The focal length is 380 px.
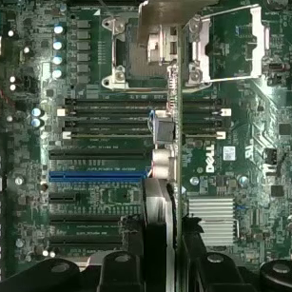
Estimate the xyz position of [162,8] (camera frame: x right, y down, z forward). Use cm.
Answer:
(0.5, -4.5, 12.2)

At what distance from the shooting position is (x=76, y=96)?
0.35 meters

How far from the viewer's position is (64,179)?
1.135 ft

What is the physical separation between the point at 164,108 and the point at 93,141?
0.07 meters

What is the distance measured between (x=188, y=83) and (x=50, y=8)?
0.492ft

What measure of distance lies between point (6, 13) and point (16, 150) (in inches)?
5.15

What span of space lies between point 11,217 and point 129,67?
181mm

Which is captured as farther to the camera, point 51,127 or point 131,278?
point 51,127

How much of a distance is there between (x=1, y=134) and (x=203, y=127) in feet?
0.62

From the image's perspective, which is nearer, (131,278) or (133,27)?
(131,278)

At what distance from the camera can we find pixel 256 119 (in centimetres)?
35.4

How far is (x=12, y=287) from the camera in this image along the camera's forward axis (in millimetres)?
92

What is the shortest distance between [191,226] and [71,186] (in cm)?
22.2

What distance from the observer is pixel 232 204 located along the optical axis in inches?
13.92

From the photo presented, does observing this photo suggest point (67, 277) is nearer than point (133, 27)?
Yes

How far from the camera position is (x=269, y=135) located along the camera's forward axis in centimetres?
35.5

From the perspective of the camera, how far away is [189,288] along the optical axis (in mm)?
119

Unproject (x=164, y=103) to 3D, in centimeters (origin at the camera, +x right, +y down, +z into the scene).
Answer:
(1.7, -4.0, 35.1)

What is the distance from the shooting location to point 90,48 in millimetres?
348

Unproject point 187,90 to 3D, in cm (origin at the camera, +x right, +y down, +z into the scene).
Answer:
(3.9, -5.2, 35.0)

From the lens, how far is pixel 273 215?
0.36 metres
